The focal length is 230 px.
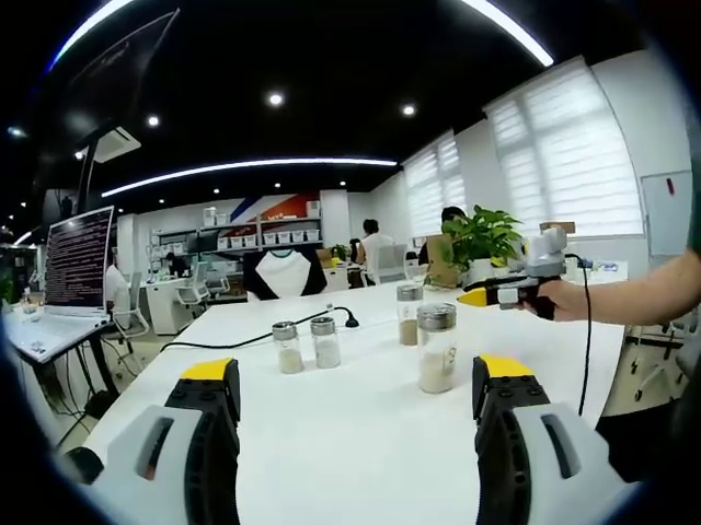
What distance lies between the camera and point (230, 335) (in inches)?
21.96

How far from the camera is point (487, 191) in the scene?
96.70 inches

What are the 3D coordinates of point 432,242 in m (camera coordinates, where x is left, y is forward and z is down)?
(-0.360, 1.093, -0.084)

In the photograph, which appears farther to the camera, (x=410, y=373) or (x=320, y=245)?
(x=320, y=245)

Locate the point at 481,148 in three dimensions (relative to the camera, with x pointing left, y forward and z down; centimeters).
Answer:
(-156.5, 239.4, -142.2)

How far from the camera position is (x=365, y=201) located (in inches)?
224.52

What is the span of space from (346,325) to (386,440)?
0.417m

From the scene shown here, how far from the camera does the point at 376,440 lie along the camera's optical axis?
0.637 ft

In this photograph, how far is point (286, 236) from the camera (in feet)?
16.112

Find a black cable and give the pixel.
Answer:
[263, 334]

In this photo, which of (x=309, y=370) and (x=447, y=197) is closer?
(x=309, y=370)

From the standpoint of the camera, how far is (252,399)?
272mm

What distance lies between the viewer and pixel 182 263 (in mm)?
3130

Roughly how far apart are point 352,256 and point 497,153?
102.05 inches

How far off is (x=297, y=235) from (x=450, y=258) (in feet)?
14.614

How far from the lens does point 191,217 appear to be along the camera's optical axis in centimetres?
436.1

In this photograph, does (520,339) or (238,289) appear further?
(238,289)

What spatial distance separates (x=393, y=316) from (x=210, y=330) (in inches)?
22.69
